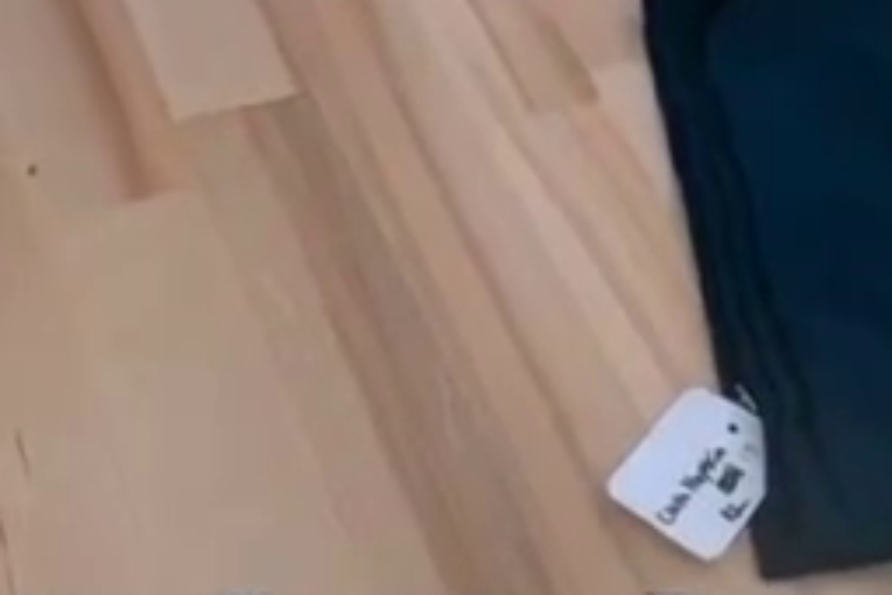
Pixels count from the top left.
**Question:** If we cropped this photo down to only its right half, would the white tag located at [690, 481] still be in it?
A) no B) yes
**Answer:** B

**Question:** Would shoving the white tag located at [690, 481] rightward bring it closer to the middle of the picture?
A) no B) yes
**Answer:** A

